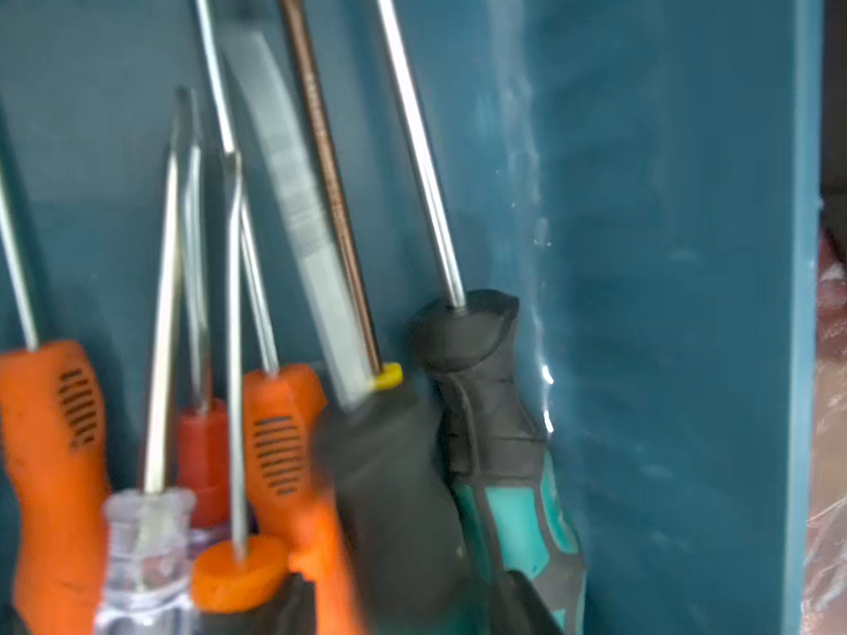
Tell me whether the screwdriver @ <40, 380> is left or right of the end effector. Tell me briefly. Left.
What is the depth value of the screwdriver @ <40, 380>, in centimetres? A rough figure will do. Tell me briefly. That's 9 cm.
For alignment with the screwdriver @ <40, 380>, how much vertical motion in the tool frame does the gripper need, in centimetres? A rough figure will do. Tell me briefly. Just 4 cm up.
